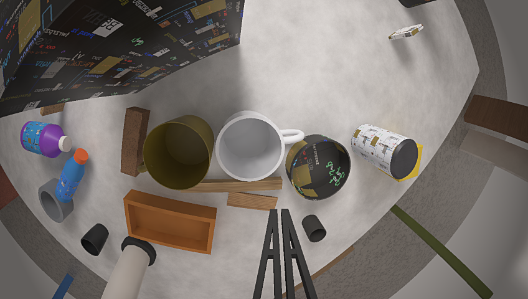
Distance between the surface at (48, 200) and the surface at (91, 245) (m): 0.172
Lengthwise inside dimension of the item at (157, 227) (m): 0.159
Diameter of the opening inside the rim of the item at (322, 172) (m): 0.105
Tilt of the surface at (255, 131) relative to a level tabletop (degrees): 0
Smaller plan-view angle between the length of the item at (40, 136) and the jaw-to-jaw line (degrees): 10
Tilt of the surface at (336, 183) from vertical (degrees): 1
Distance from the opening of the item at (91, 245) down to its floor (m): 0.061
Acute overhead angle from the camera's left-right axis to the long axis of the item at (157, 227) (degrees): 14
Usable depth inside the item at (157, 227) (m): 0.028
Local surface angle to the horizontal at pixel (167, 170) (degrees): 88
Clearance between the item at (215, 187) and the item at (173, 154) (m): 0.029
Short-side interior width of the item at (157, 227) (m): 0.077
